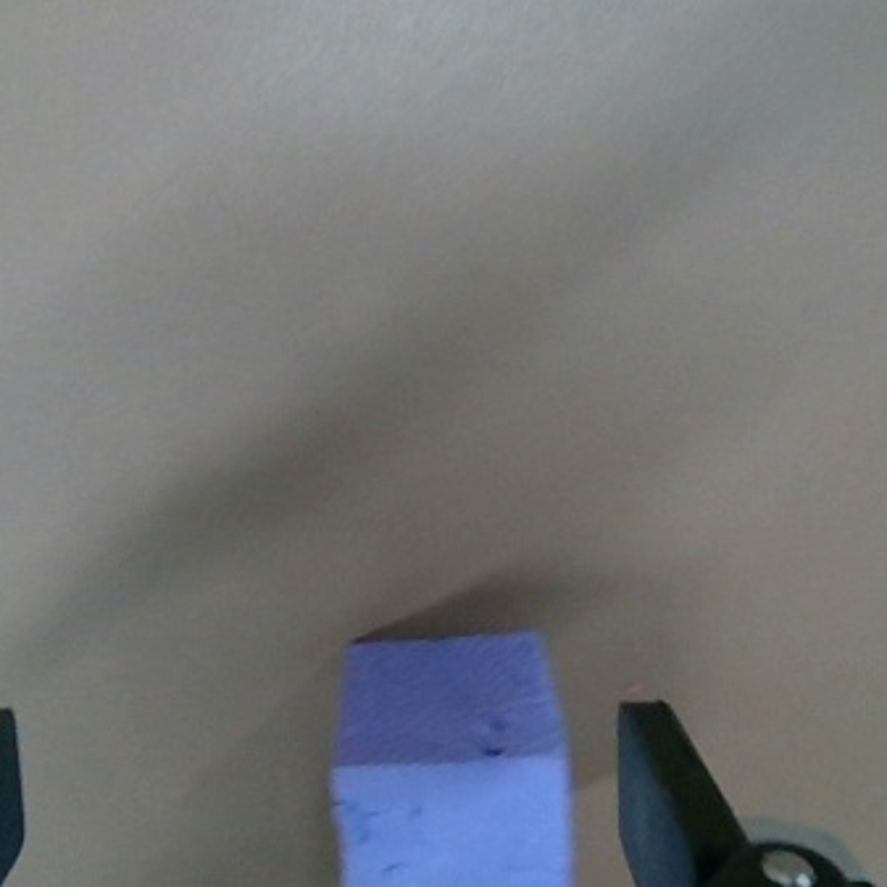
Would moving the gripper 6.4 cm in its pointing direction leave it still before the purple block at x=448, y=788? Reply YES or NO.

YES

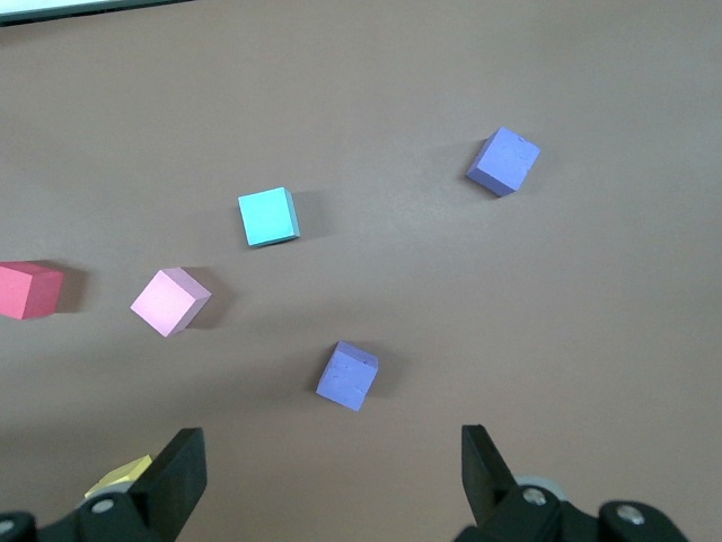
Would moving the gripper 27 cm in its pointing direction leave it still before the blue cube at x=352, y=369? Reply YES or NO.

YES

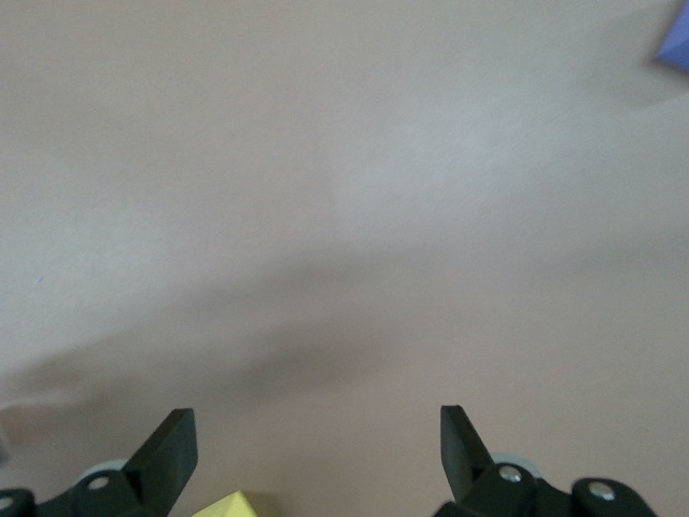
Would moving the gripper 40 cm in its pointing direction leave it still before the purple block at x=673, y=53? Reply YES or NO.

NO

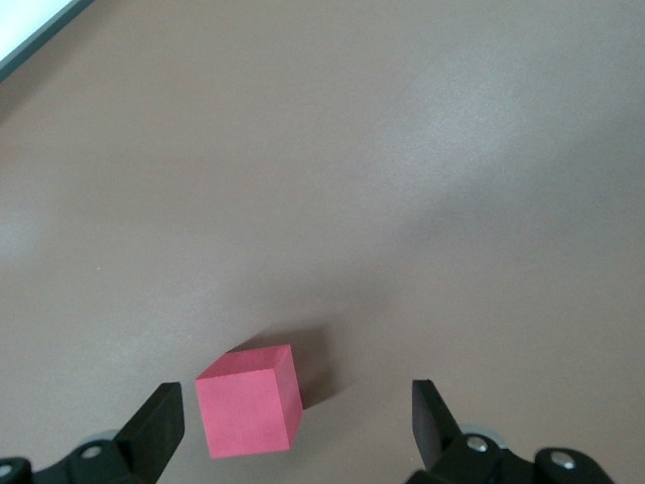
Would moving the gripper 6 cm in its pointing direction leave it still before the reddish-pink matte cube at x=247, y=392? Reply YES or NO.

YES

